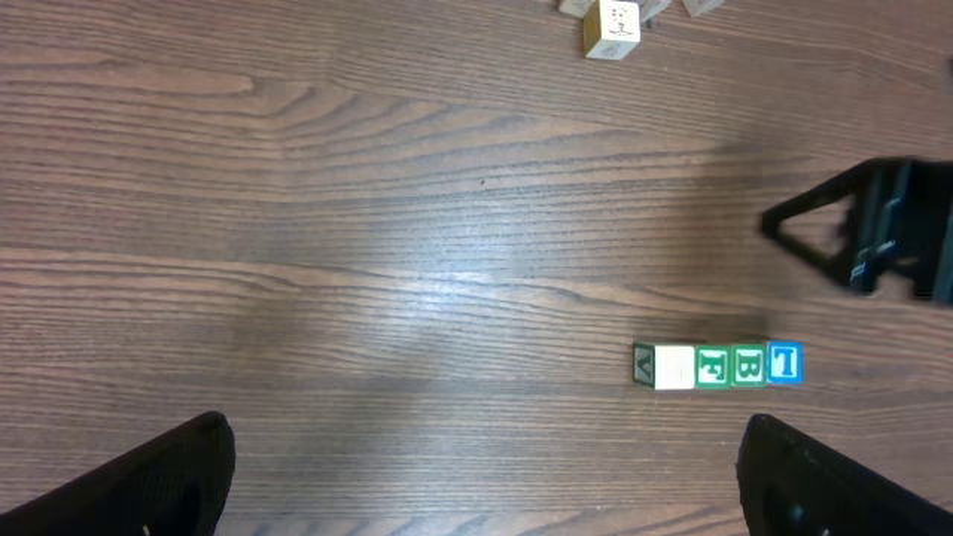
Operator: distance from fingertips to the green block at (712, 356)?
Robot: 29.7 cm.
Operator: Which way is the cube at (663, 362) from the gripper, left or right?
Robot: Right.
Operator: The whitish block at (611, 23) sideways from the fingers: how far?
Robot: 9.5 cm right.
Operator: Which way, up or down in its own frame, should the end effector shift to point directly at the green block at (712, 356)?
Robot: Down.
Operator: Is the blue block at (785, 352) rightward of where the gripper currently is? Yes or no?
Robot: Yes.
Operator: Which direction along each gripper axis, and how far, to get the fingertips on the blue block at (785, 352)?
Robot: 22.6 cm right, then 13.7 cm down, then 21.9 cm forward.
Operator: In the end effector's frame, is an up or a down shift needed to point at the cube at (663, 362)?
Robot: Down.
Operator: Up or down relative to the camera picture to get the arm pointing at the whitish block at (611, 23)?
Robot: Up.
